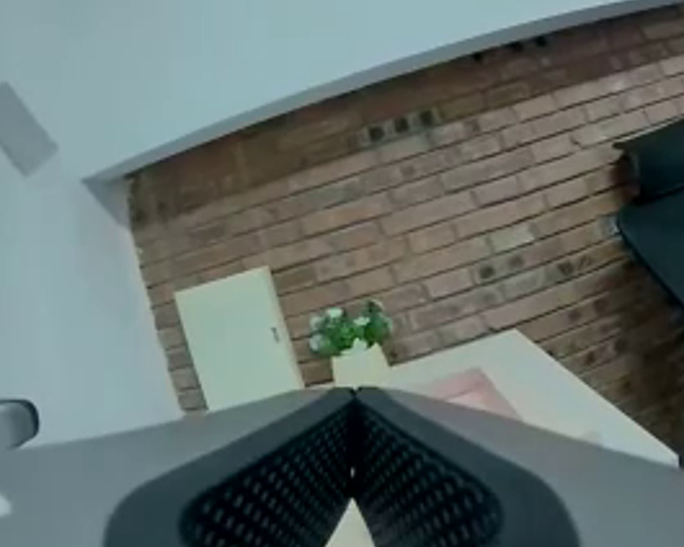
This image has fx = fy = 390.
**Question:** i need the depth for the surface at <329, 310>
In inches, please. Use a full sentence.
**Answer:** The surface at <329, 310> sits 34.7 inches from the camera.

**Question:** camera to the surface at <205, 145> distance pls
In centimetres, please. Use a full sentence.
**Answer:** Relative to the camera, the surface at <205, 145> sits at a depth of 99.5 centimetres.

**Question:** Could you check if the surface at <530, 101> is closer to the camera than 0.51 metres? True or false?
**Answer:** False

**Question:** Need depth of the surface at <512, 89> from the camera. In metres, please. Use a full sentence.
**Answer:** The distance from the camera to the surface at <512, 89> is 0.872 metres.

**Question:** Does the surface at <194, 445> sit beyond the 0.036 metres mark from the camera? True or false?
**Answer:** True

